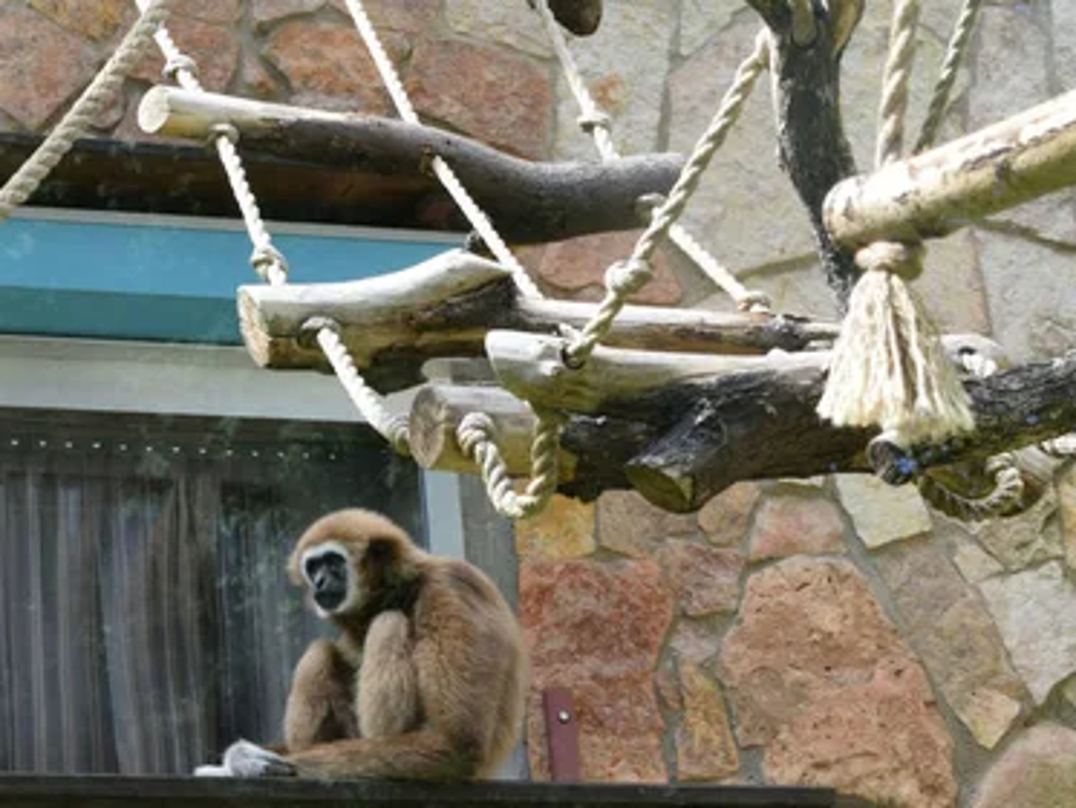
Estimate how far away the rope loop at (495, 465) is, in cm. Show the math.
Endpoints: (455, 433), (561, 433)
Real span ≈ 18.9 cm
Span in the image = 561 − 455 = 106 px
Focal length ≈ 5240 px
Depth = focal length × real span ÷ span in the image = 5240 × 18.9 ÷ 106 = 934.3 cm
